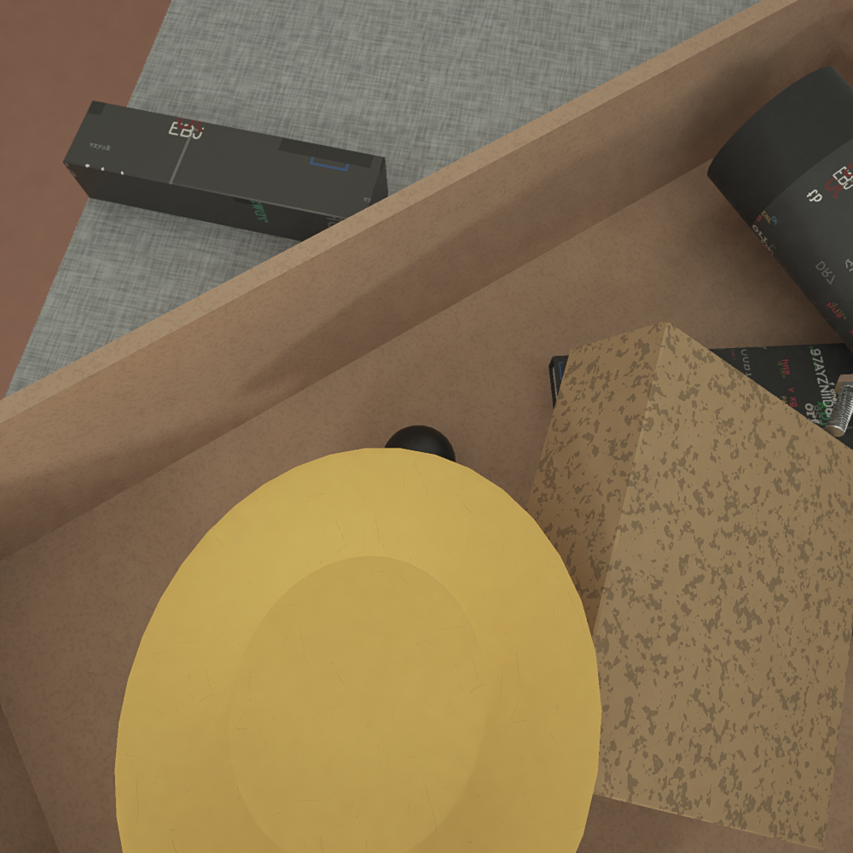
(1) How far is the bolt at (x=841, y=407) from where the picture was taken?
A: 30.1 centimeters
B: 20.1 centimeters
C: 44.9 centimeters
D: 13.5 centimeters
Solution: A
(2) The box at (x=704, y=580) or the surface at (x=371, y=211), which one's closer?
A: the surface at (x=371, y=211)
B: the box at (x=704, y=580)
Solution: B
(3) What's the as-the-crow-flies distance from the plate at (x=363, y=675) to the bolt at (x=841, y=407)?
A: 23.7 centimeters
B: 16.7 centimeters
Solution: A
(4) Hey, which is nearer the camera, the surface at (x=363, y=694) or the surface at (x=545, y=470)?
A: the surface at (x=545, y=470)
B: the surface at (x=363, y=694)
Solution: B
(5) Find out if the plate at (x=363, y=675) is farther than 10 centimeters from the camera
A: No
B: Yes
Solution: B
